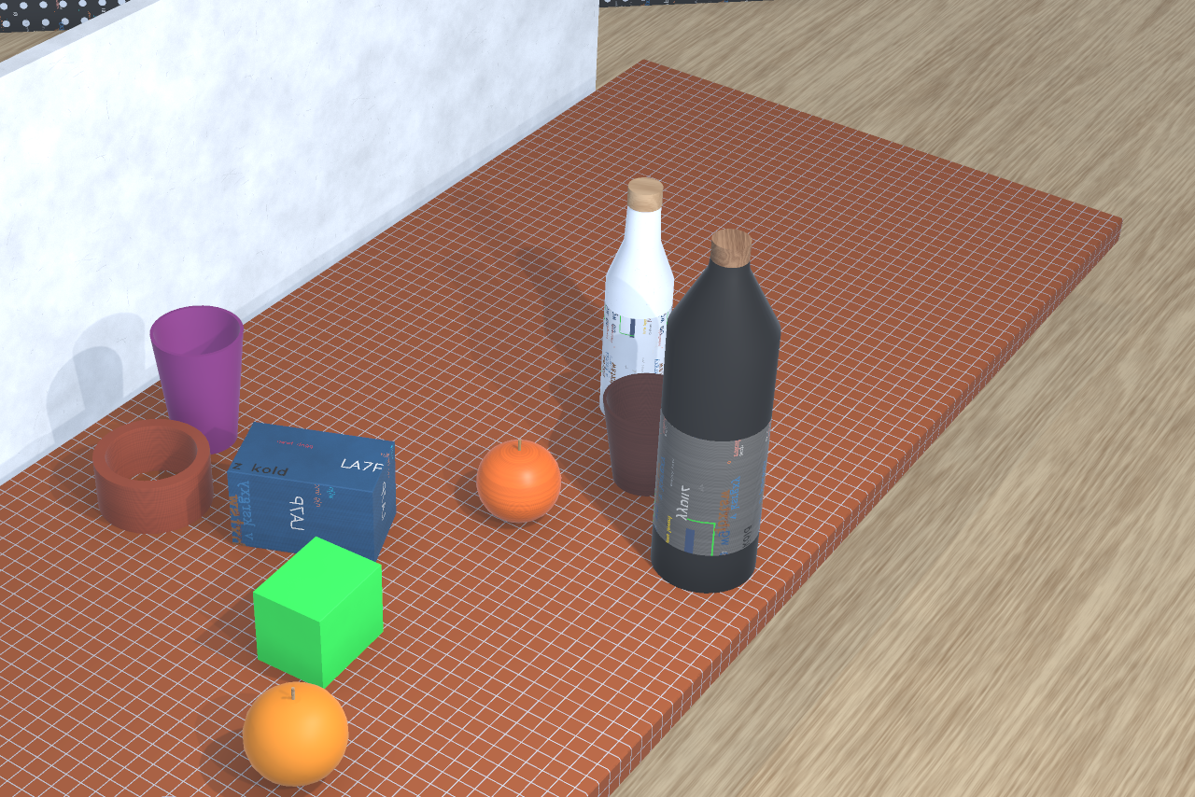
What's the camera depth reading for the box seen at [312, 490]? Round it. -> about 6 feet
The block seen at [318, 612] is how far from the bottle seen at [715, 424]? Round it. -> about 1 foot
The spot at pixel [272, 653] or the spot at pixel [890, 569]: which one is farther away from the camera? -> the spot at pixel [890, 569]
Tell me the distance from the viewpoint to the bottle seen at [715, 424]. Round it. -> about 5 feet
Distance, the spot at pixel [890, 569] to the box seen at [312, 490]? Round it. -> about 4 feet
Looking at this photo, what's the depth of the block seen at [318, 612]? Round it. -> about 5 feet
Depth ordering question: the spot at pixel [307, 5] in front of the spot at pixel [676, 538] relative to the camera? -> no
What is the depth value of the spot at pixel [358, 478]? Round it. -> about 6 feet
